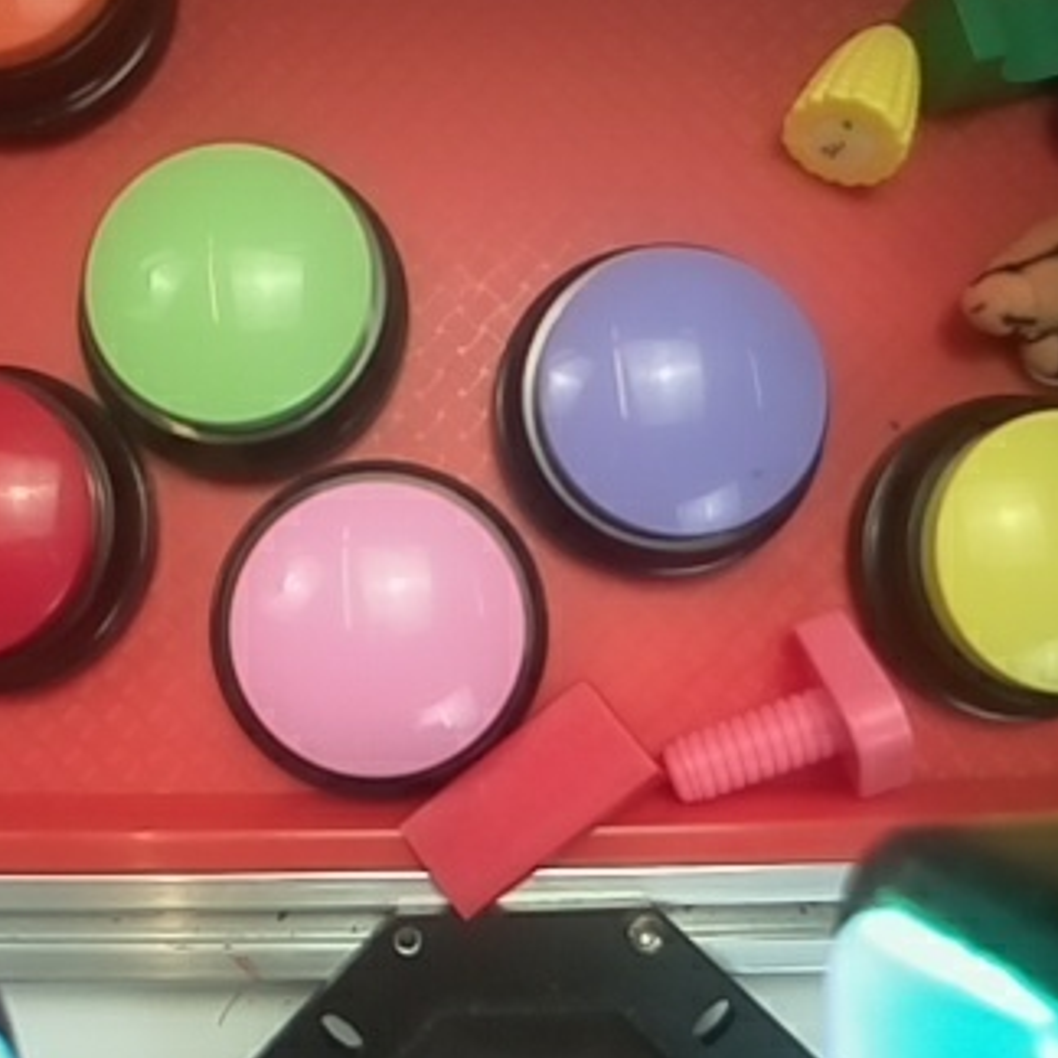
Input: Width of the small yellow ridged cylinder at [850, 106] please. Answer in cm.
Output: 4.1 cm
Input: How much distance lies between the red tray at [517, 50] and the yellow button at [1056, 550], point to point, in cm?
Output: 19.4 cm
Input: Guess how far the red tray at [517, 50] is from the lens. Answer in cm.
Output: 29.5 cm
Input: From the camera, how far is the small yellow ridged cylinder at [850, 106], in cm?
Output: 26.8 cm
Input: Estimate how far from the lens the yellow button at [1056, 550] is. Answer in cm.
Output: 25.3 cm
